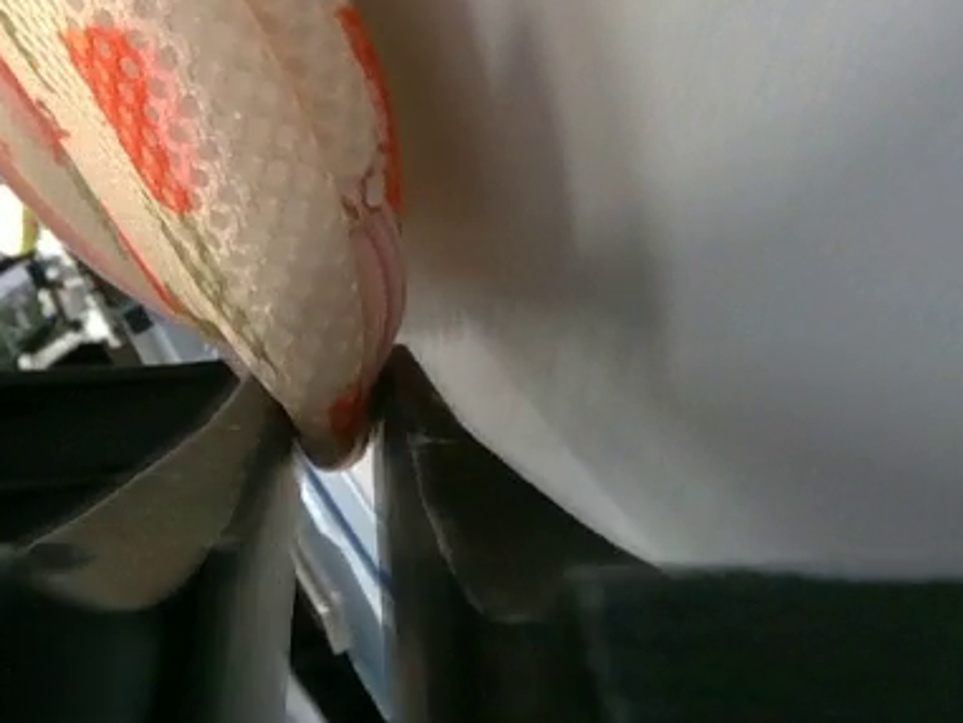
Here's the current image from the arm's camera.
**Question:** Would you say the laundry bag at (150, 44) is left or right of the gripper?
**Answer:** Looks like left.

